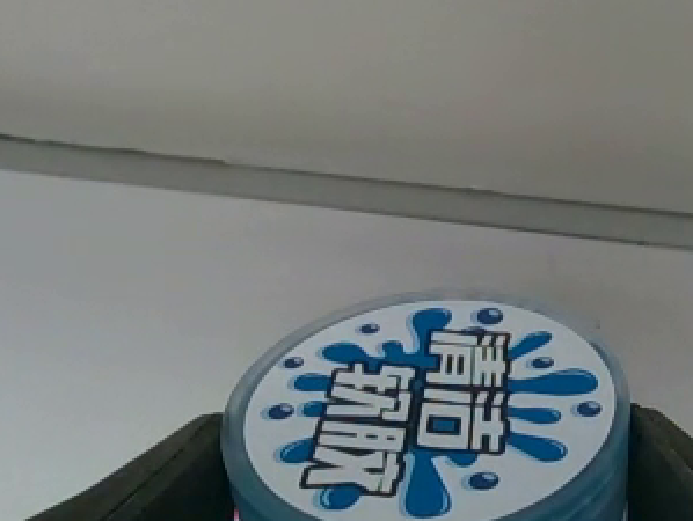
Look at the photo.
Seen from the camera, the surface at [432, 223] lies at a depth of 38.5 cm.
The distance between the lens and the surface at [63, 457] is 36.7 cm.
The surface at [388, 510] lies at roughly 12.1 cm from the camera.
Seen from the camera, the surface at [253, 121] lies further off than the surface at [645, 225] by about 6.8 cm.
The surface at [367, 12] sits 34.8 cm from the camera.
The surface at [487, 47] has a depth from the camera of 33.7 cm.
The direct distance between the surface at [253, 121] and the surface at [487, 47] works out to 12.9 cm.
